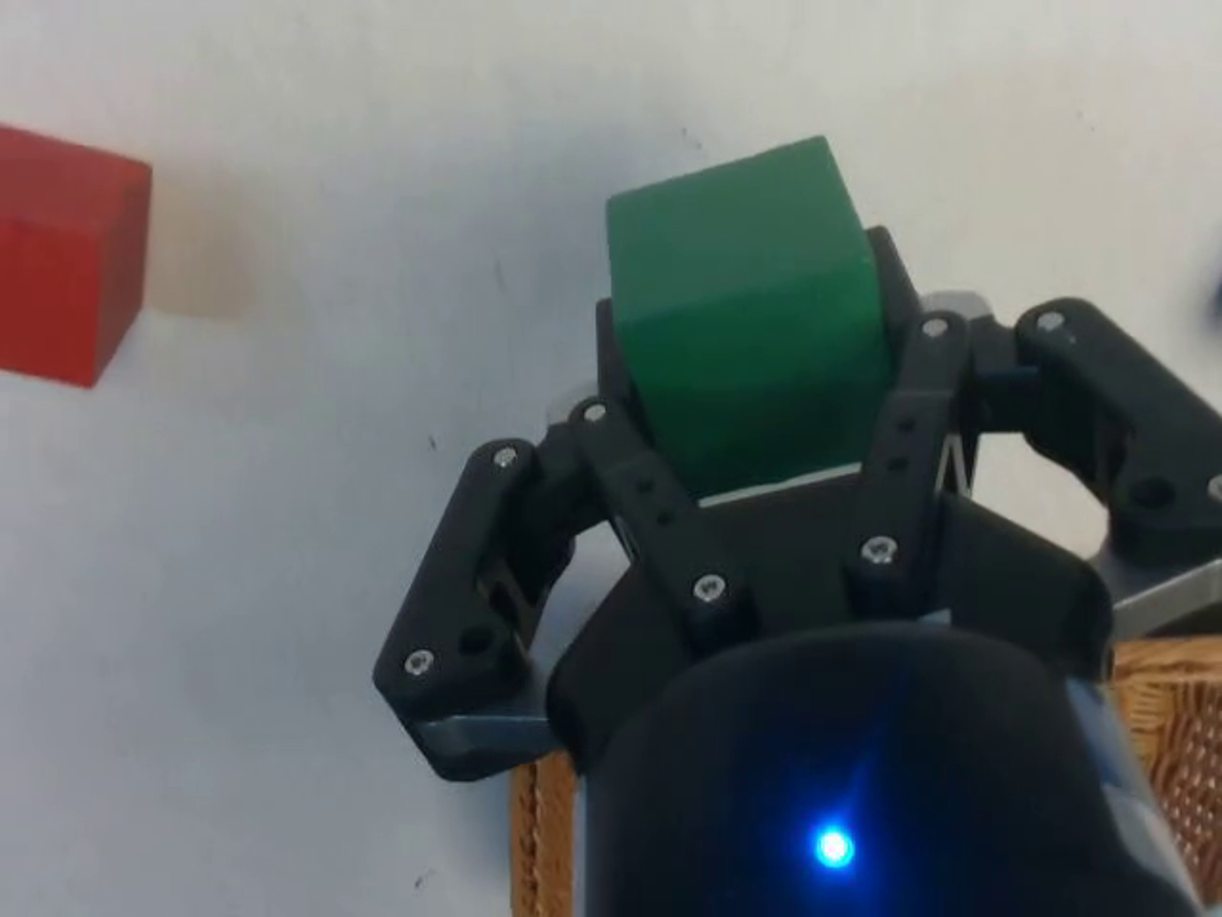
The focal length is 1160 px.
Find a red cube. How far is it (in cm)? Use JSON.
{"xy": [73, 201], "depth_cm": 30.6}
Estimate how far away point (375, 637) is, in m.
0.450
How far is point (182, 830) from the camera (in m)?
0.514
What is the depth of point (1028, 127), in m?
0.341
